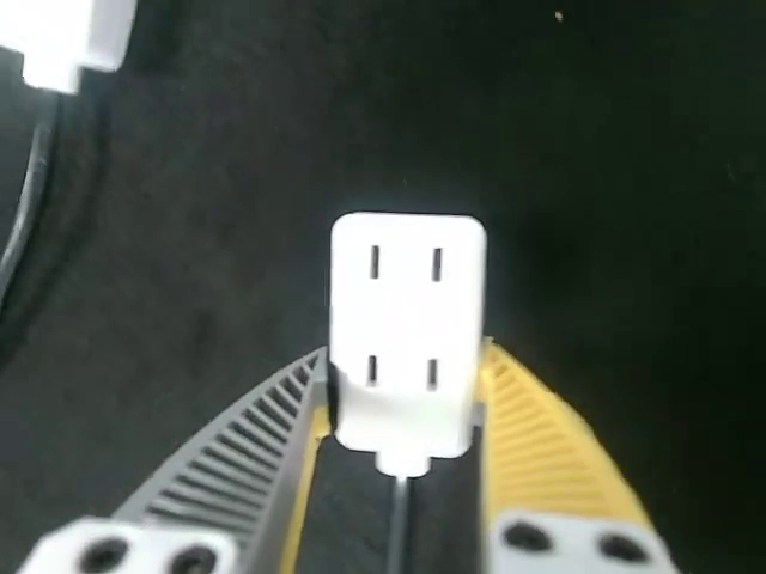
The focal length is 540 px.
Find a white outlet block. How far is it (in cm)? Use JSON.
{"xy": [408, 272], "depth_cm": 11.3}
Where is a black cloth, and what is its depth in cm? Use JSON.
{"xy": [596, 130], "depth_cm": 13.1}
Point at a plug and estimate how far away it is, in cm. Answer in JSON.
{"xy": [65, 36], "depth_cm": 12.3}
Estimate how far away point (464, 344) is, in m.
0.113
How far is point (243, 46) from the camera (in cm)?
13.6
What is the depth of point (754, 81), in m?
0.126
